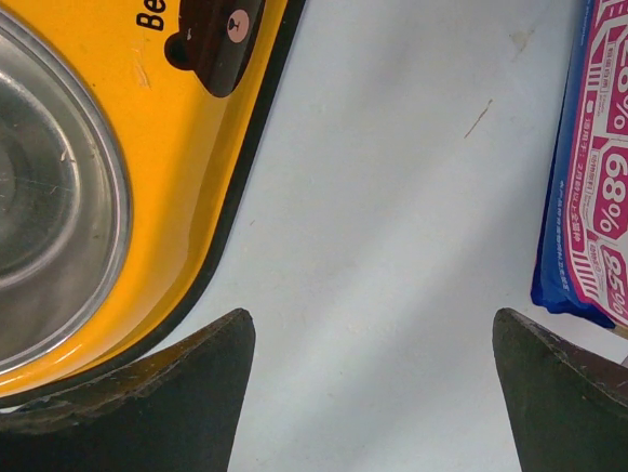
The off-center distance of the steel bowl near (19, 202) from the gripper centerline is 5.6 inches left.
The fingertips would come level with the steel bowl after a forward move of 2.2 inches.
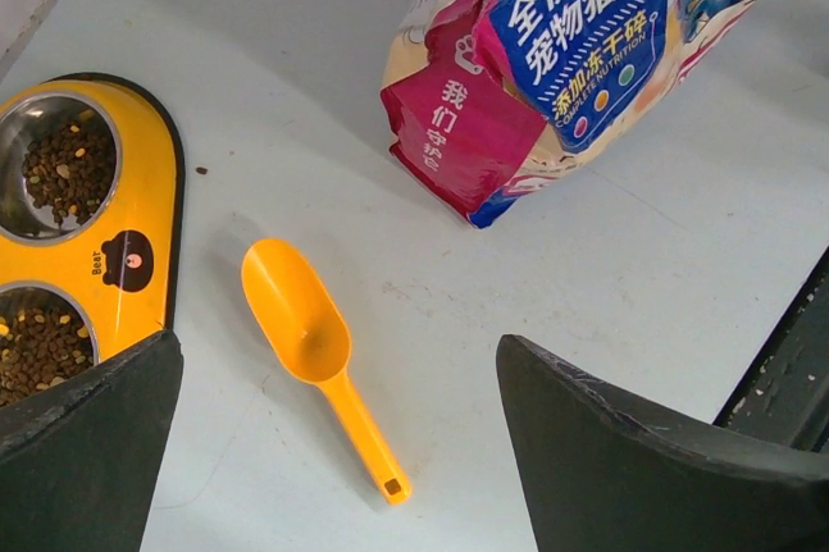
The fingertips would come level with the scoop handle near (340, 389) after a forward move of 4.8 inches.
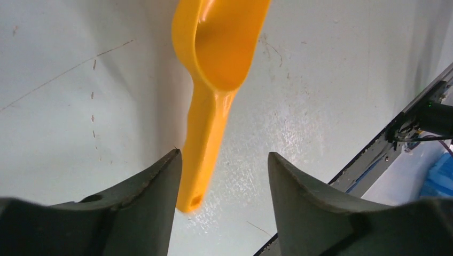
The fingertips would come level with the scoop handle after a forward move of 0.3 inches.
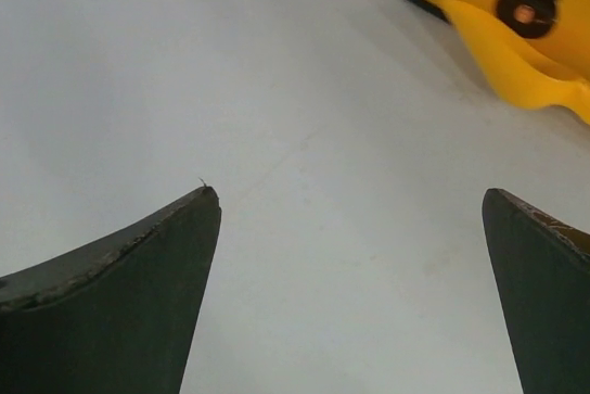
The fingertips would come level with the scoop after a forward move of 6.6 inches.
